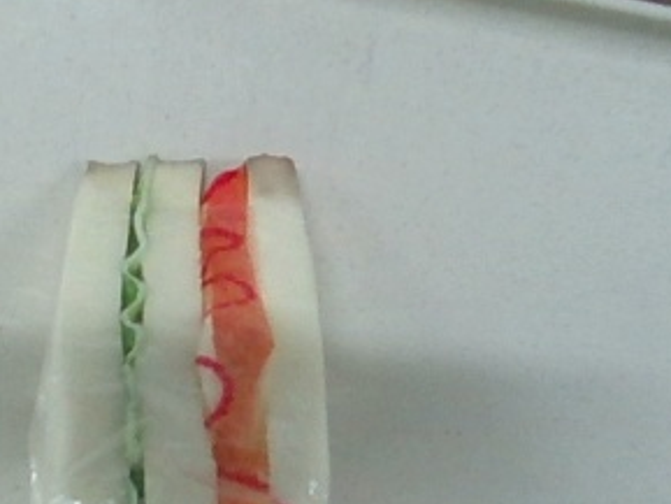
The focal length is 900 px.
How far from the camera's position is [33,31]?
193 millimetres

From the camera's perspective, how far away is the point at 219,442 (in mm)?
140

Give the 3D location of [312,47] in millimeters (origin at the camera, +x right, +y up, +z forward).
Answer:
(-6, 45, 208)

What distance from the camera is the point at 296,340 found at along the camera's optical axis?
6.12 inches

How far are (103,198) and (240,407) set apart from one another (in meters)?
0.061

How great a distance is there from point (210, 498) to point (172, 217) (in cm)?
6.2

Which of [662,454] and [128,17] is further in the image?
[662,454]

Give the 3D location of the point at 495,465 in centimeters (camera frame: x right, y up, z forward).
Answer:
(4.0, -5.4, 22.5)

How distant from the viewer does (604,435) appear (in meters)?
0.232

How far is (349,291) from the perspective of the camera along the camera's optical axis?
0.700 ft

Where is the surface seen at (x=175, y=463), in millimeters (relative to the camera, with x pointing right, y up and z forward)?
(-25, -33, 137)

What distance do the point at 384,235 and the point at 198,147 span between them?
48 mm

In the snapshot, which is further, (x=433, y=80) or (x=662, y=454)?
(x=662, y=454)

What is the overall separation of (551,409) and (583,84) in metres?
0.079

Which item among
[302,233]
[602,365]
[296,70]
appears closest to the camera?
[302,233]

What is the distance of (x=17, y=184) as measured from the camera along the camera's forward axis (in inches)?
7.66

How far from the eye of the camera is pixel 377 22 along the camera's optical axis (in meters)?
0.211

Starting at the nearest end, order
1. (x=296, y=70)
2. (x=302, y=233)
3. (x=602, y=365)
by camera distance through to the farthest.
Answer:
(x=302, y=233), (x=296, y=70), (x=602, y=365)

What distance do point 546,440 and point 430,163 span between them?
7.6cm

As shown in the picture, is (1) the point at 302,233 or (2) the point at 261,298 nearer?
(2) the point at 261,298

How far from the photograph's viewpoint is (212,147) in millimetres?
204

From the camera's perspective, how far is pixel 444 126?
21.6cm
